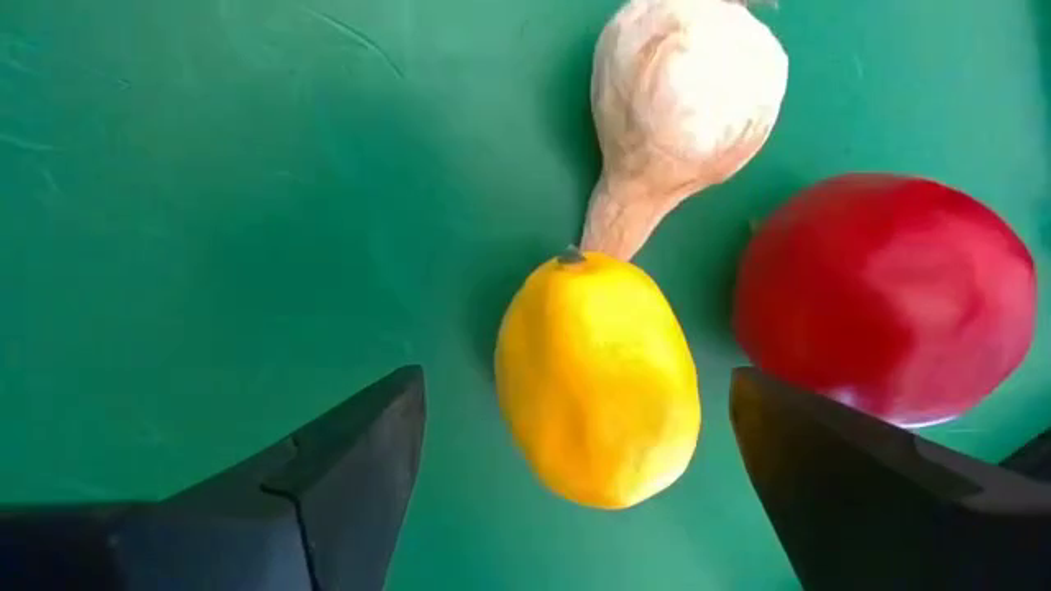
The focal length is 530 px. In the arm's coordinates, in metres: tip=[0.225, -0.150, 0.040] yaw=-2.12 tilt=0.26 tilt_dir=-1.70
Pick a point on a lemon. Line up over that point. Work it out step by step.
Lemon: pixel (598, 381)
Spot straight below the gripper: (571, 381)
Offset right in the image: about 0.005 m
Offset up in the image: about 0.001 m
Image right, in the arm's axes = (cos(yaw), sin(yaw)) = (cos(-2.12), sin(-2.12)) = (-0.522, -0.853)
Image up, in the arm's axes = (-sin(yaw), cos(yaw)) = (0.853, -0.522)
Move = offset right * image right + offset up * image up = 0.005 * (-0.522, -0.853) + 0.001 * (0.853, -0.522) = (-0.002, -0.005) m
Goal = tip + move = (0.225, -0.150) + (-0.002, -0.005) = (0.223, -0.155) m
Length of the move = sqrt((-0.002)^2 + (-0.005)^2) = 0.005 m
Lined up already (within 0.02 m)? 0.005 < 0.02, so yes
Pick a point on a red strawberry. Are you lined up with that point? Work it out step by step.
Red strawberry: pixel (882, 296)
Spot straight below the gripper: (571, 381)
Offset right in the image: about 0.072 m
Offset up in the image: about 0.016 m
Image right, in the arm's axes = (cos(yaw), sin(yaw)) = (cos(-2.12), sin(-2.12)) = (-0.522, -0.853)
Image up, in the arm's axes = (-sin(yaw), cos(yaw)) = (0.853, -0.522)
Move = offset right * image right + offset up * image up = 0.072 * (-0.522, -0.853) + 0.016 * (0.853, -0.522) = (-0.024, -0.070) m
Goal = tip + move = (0.225, -0.150) + (-0.024, -0.070) = (0.201, -0.220) m
Length of the move = sqrt((-0.024)^2 + (-0.070)^2) = 0.074 m
Lined up (within 0.02 m)? 0.074 >= 0.02, so no
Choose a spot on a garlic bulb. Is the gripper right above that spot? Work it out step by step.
Garlic bulb: pixel (682, 99)
Spot straight below the gripper: (571, 381)
Offset right in the image: about 0.022 m
Offset up in the image: about 0.058 m
Image right, in the arm's axes = (cos(yaw), sin(yaw)) = (cos(-2.12), sin(-2.12)) = (-0.522, -0.853)
Image up, in the arm's axes = (-sin(yaw), cos(yaw)) = (0.853, -0.522)
Move = offset right * image right + offset up * image up = 0.022 * (-0.522, -0.853) + 0.058 * (0.853, -0.522) = (0.038, -0.049) m
Goal = tip + move = (0.225, -0.150) + (0.038, -0.049) = (0.263, -0.199) m
Length of the move = sqrt(0.038^2 + (-0.049)^2) = 0.062 m
Lined up (within 0.02 m)? 0.062 >= 0.02, so no
